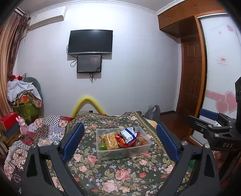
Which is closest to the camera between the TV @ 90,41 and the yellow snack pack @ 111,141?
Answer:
the yellow snack pack
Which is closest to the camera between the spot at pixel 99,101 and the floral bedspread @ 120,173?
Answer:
the floral bedspread @ 120,173
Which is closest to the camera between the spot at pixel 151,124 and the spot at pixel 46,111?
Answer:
the spot at pixel 151,124
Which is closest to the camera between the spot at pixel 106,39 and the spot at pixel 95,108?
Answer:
the spot at pixel 106,39
